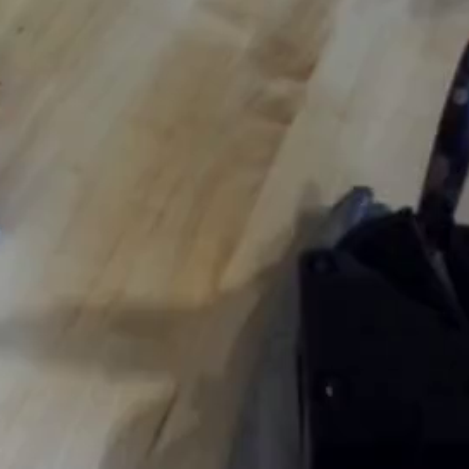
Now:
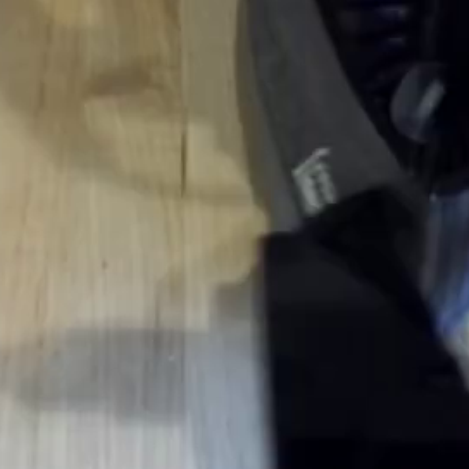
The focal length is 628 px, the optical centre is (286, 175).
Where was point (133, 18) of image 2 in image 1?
[186, 270]
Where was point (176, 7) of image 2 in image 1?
[225, 273]
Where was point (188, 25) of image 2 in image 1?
[228, 294]
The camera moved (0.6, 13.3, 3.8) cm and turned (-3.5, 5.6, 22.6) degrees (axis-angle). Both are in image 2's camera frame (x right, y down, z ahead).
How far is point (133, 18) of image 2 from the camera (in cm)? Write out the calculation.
Same point in image 1: (186, 270)
Lens distortion: small
With the camera's turn undone = (186, 270) rotated by (3.5, -5.6, -22.6) degrees = (162, 277)
Shift in y = 277 − 18 = 259 px
Pixels from centre = 277 − 175 = 102 px
Depth = (focal length × move down − pixels from centre × move ahead) / shift = (628 × 13.3 − 102 × 3.8) / 259 = (8352.4 − 387.6) / 259 = 7964.8 / 259 = 30.8 cm
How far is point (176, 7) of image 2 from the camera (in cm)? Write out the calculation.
Same point in image 1: (225, 273)
Lens distortion: small
With the camera's turn undone = (225, 273) rotated by (3.5, -5.6, -22.6) degrees = (200, 264)
Shift in y = 264 − 7 = 257 px
Pixels from centre = 264 − 175 = 89 px
Depth = (focal length × move down − pixels from centre × move ahead) / shift = (628 × 13.3 − 89 × 3.8) / 257 = (8352.4 − 338.2) / 257 = 8014.2 / 257 = 31.2 cm
